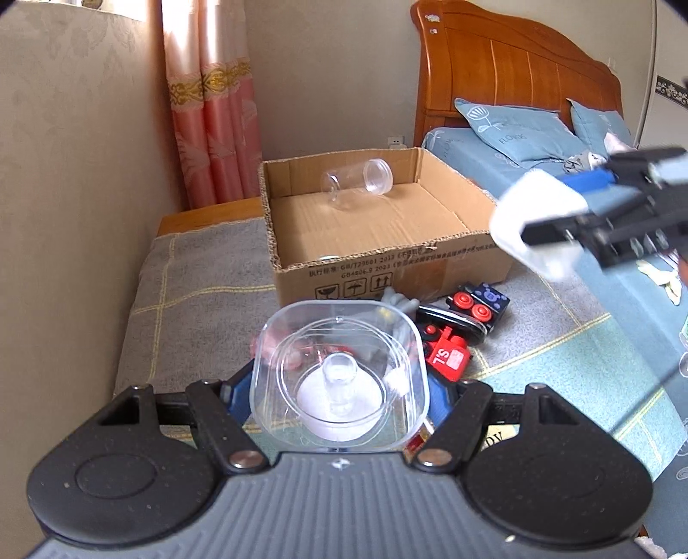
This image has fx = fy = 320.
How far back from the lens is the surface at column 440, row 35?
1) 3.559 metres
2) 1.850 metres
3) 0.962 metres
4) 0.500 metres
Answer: 3
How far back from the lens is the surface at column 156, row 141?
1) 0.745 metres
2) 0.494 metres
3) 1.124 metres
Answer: 2
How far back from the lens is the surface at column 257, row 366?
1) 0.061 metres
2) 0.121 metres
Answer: 2
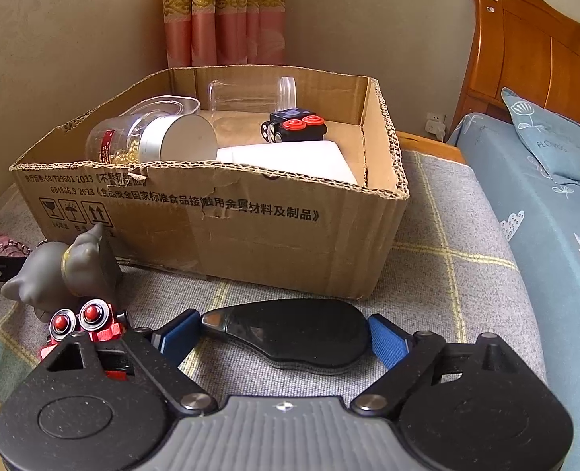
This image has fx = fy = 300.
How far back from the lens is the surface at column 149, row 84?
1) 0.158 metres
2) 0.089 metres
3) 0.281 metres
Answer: 3
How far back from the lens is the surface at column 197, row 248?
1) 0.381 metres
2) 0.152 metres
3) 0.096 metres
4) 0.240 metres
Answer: 2
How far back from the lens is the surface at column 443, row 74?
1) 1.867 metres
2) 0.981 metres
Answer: 2
